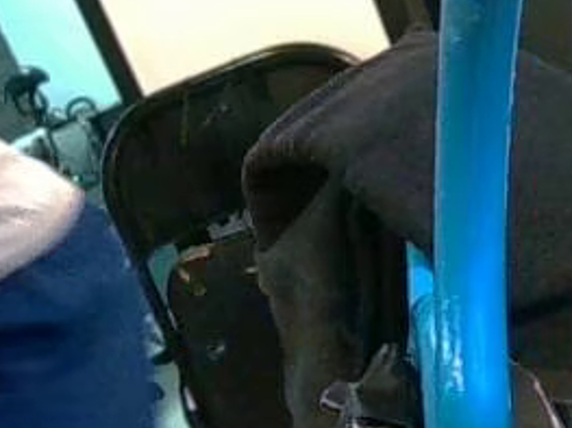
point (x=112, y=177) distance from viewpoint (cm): 103.3
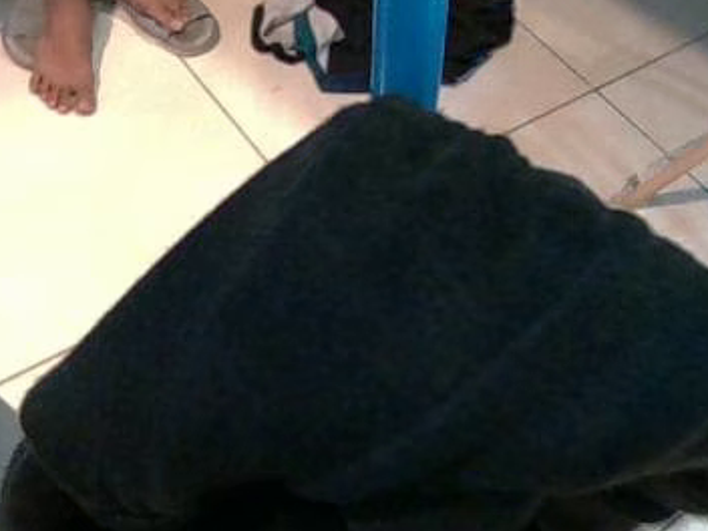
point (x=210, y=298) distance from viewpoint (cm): 7.3
